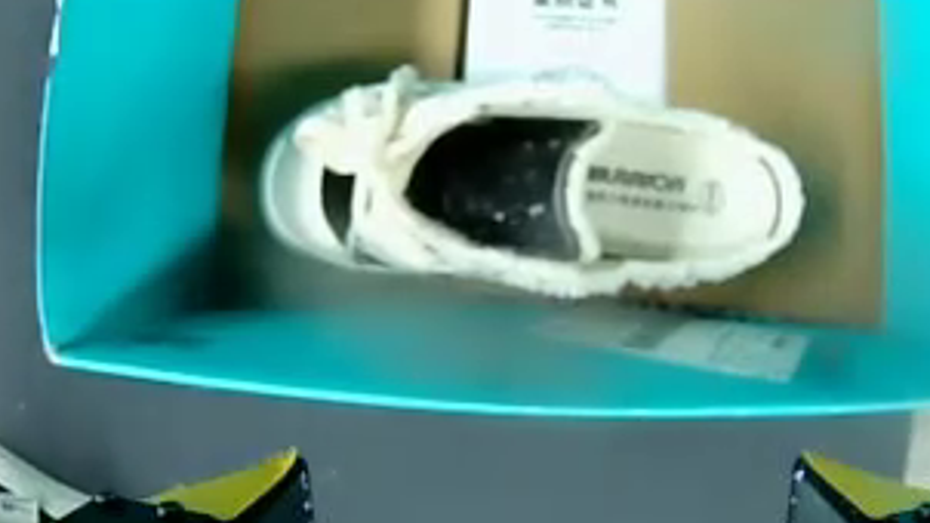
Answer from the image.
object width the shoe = 8.9 cm
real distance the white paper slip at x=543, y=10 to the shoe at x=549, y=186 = 13.8 cm
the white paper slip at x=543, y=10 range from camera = 34.6 cm
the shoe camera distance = 25.7 cm
